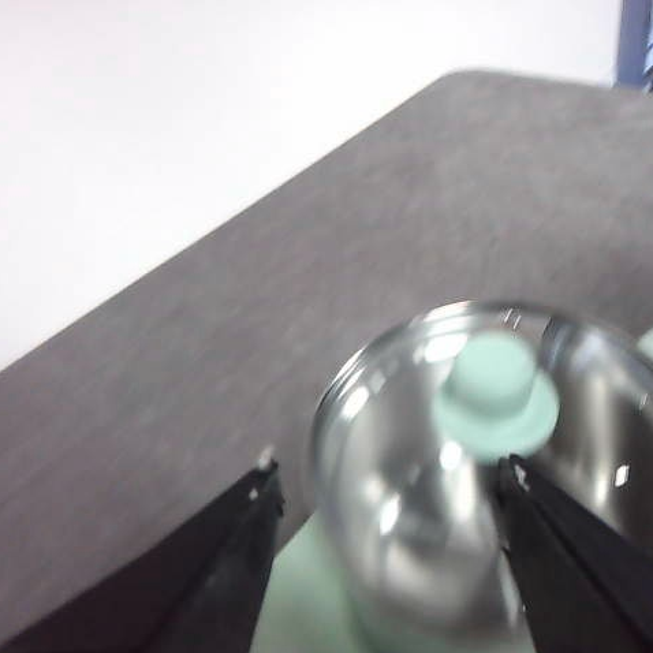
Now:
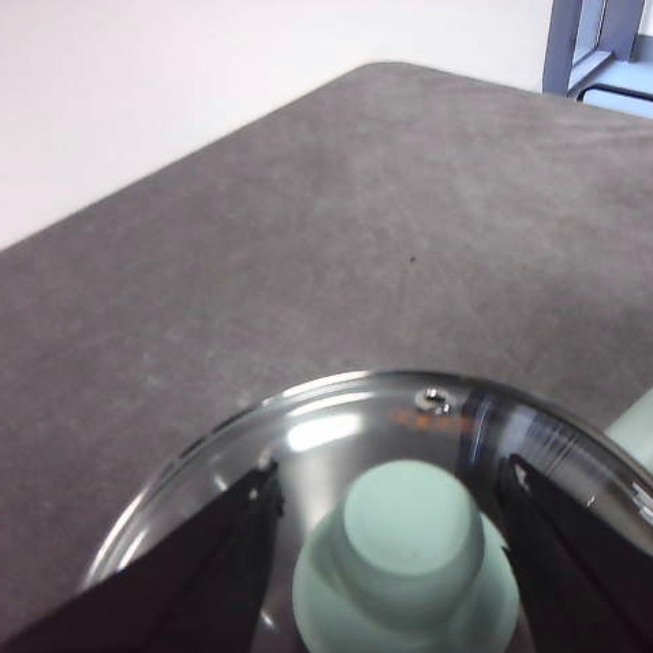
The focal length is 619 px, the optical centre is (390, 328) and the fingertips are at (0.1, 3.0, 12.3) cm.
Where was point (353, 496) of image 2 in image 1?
[462, 354]
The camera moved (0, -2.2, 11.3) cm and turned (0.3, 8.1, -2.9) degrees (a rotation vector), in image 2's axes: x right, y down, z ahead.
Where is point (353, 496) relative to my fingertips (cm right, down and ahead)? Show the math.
Same point in image 1: (462, 354)
Lens distortion: small
Corrected for the turn = (462, 354) rotated by (-0.3, -8.1, 2.9) degrees = (373, 358)
Parallax in y = 358 - 496 = -138 px
Pixels from centre = 358 - 328 = 30 px
Depth = (focal length · move down - pixels from centre · move ahead) / parallax = (619 · (-2.2) - 30 · 11.3) / (-138) = (-1361.8 - 339) / (-138) = -1700.8 / (-138) = 12.3 cm
Right of the camera = (x - centre x) · depth / focal length = (353 - 390) · 12.3 / 619 = -0.7 cm
Down from the camera = (y - centre y) · depth / focal length = (496 - 328) · 12.3 / 619 = 3.3 cm
Offset = (right, down, depth) - fingertips = (-0.7, 3.3, 12.3) - (0.1, 3.0, 12.3) = (-0.8, 0.3, 0.0) cm
Would the fingertips close on that exact spot? yes
